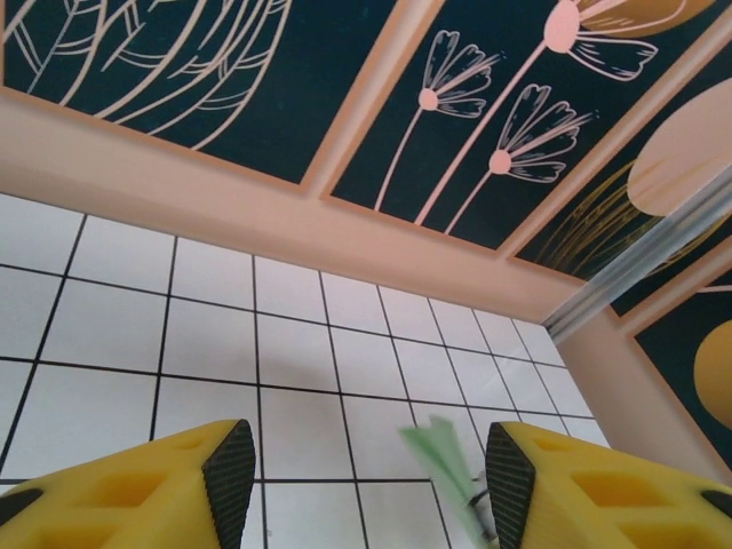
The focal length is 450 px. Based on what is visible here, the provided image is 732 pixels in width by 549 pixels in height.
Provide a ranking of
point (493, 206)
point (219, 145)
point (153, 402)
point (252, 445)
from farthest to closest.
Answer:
point (493, 206) → point (219, 145) → point (153, 402) → point (252, 445)

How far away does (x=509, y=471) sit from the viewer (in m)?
0.08

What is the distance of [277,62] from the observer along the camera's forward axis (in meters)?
0.46

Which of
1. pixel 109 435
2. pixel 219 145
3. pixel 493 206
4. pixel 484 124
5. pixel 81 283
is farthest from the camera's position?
pixel 493 206

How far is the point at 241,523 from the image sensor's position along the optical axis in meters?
0.09

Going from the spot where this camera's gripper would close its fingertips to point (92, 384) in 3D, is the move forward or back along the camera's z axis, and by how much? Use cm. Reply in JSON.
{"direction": "forward", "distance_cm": 30.3}

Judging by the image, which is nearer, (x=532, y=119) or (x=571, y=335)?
(x=532, y=119)

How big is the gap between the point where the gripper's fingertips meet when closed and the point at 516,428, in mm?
29

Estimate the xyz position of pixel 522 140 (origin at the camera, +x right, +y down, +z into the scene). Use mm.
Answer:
(208, -180, 591)

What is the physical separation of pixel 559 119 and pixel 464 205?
0.538ft

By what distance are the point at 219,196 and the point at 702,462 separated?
31.44 inches

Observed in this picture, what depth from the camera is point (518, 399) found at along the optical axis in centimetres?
69.5

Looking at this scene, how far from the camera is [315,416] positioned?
49.1 centimetres

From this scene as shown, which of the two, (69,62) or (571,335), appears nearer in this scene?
(69,62)

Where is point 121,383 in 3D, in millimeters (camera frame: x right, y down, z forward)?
(-221, 97, 410)

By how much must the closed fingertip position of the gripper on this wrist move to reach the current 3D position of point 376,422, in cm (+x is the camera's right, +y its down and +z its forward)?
(1.4, 13.5, 43.4)

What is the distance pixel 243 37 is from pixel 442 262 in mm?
437

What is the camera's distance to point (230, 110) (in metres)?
0.49

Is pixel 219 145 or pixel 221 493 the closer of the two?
pixel 221 493

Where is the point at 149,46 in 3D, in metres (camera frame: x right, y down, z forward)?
(-0.204, -0.220, 0.427)

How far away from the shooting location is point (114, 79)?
441 millimetres

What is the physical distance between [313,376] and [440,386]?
0.20 meters

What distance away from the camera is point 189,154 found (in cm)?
51.3

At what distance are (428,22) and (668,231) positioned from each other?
587 millimetres

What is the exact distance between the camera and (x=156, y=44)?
42.6 centimetres

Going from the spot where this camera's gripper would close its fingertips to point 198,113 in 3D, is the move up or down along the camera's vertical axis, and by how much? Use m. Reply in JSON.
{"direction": "up", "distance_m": 0.209}

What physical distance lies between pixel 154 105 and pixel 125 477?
483 millimetres
